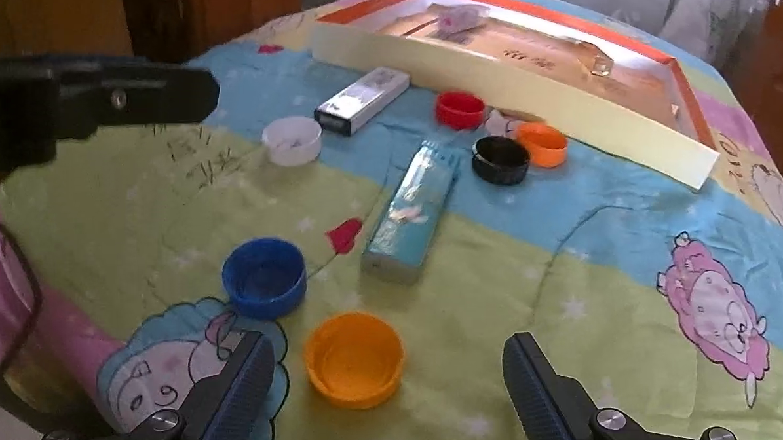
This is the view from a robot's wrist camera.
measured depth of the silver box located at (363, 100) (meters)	0.23
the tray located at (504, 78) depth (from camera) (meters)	0.23
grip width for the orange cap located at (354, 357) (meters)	0.03
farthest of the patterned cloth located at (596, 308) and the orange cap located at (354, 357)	patterned cloth
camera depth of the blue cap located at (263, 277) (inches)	6
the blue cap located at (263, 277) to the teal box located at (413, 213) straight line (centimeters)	6
